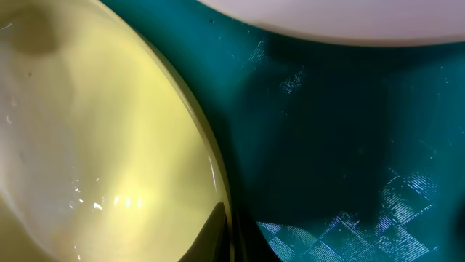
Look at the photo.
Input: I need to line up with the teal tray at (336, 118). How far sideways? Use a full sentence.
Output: The left/right gap between the gripper fingers and the teal tray measures 37 millimeters right.
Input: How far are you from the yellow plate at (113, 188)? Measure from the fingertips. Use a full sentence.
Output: The Euclidean distance from the gripper fingertips to the yellow plate at (113, 188) is 70 millimeters.
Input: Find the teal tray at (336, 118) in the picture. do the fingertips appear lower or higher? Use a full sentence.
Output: The fingertips are lower in the picture.
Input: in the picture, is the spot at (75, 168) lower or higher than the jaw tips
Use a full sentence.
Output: The spot at (75, 168) is higher in the picture.
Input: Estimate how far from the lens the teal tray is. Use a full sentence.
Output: The teal tray has a depth from the camera of 81 millimeters.
